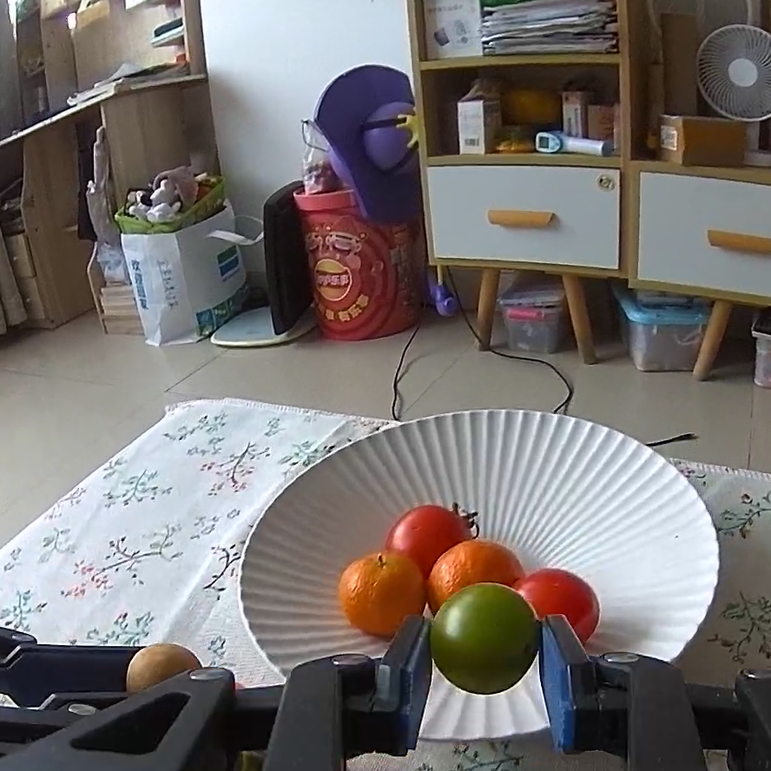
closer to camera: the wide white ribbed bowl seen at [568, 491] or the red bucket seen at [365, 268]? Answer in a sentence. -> Weighing the wide white ribbed bowl seen at [568, 491] against the red bucket seen at [365, 268] for camera distance, the nearer is the wide white ribbed bowl.
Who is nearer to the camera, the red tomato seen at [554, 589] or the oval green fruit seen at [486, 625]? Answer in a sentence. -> Looking at the red tomato seen at [554, 589] and the oval green fruit seen at [486, 625], what sits nearer the lens is the oval green fruit.
